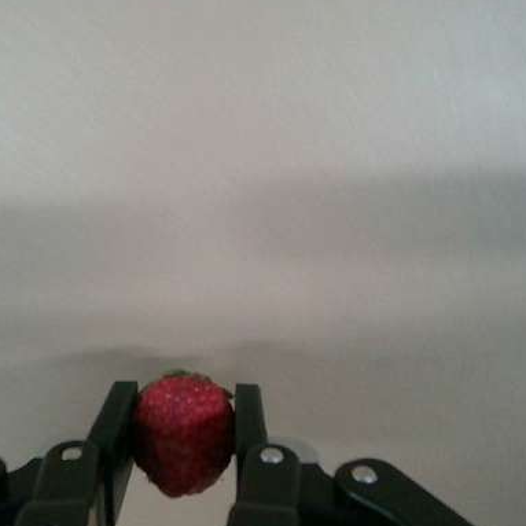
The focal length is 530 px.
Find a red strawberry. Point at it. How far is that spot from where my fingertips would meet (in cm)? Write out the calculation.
Where the fingertips would meet: pixel (185, 435), depth: about 16.4 cm
Red strawberry: pixel (181, 416), depth: about 14.0 cm
Forward = object depth - fingertip depth = 14.0 - 16.4 = -2.4 cm
Right of the fingertips: about 0.1 cm
Down from the fingertips: about -1.4 cm
Distance = sqrt(forward^2 + right^2 + down^2) = sqrt((-2.4)^2 + 0.1^2 + (-1.4)^2) = 2.8 cm
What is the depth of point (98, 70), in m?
0.185
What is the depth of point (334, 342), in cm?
19.8
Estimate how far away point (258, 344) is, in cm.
19.8
